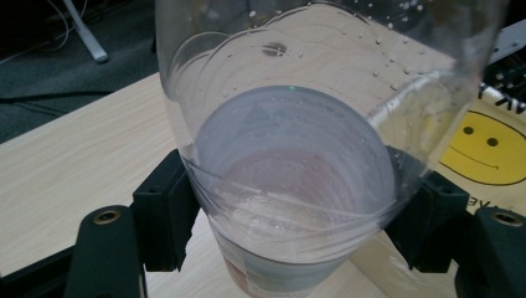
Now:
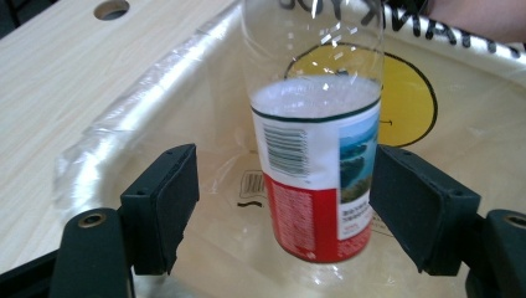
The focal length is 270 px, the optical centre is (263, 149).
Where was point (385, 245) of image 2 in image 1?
hidden
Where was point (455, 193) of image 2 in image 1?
on the gripper
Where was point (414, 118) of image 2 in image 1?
[517, 168]
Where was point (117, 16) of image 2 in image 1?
[277, 52]
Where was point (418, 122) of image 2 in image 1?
[519, 171]
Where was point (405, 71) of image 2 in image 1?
[518, 136]
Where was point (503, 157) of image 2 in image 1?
out of view
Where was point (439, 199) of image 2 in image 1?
on the gripper
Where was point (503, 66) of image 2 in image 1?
out of view
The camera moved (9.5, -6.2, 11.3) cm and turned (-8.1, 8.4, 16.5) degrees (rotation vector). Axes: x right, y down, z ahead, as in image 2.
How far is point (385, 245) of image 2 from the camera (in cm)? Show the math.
Same point in image 1: hidden, so can't triangulate
Depth by eye ~ 21.2 cm
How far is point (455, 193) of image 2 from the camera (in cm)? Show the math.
Same point in image 1: it moves with the camera, so can't triangulate
Depth by eye ~ 7.0 cm
